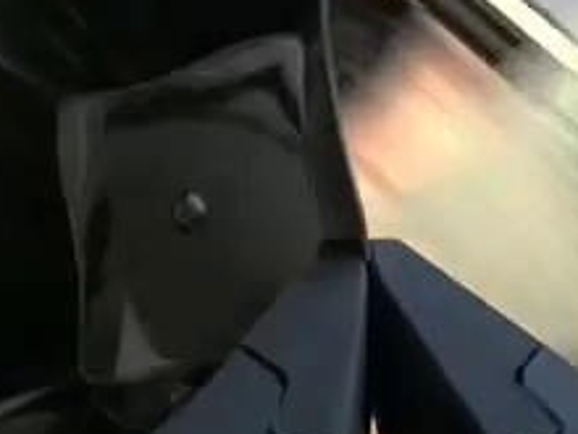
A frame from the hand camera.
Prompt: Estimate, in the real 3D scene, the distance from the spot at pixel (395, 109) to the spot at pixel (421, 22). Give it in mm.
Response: Best guess: 56 millimetres.

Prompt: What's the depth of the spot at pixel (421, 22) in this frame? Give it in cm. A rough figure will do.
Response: Maybe 47 centimetres.

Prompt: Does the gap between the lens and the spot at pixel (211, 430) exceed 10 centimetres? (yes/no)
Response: No.

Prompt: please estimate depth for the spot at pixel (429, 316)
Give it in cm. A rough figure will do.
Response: Maybe 8 centimetres.

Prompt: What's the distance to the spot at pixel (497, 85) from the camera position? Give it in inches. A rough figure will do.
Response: Approximately 18 inches.

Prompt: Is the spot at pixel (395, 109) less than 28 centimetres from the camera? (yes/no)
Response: No.

